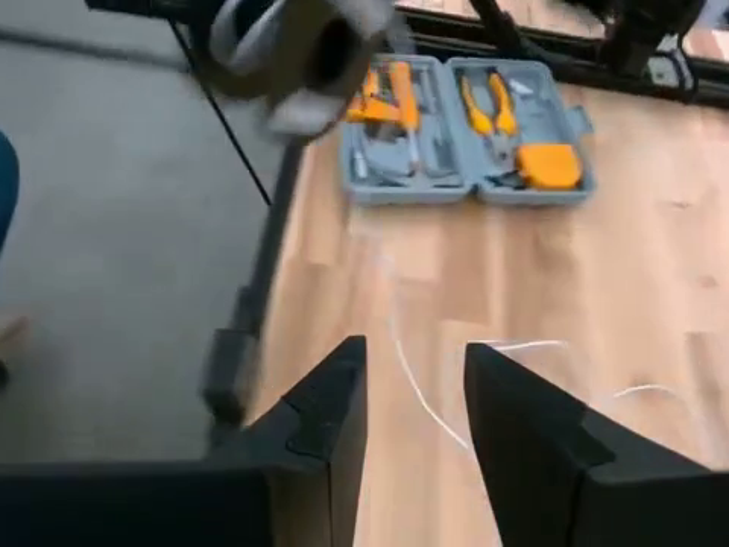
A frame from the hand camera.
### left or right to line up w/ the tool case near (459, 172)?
right

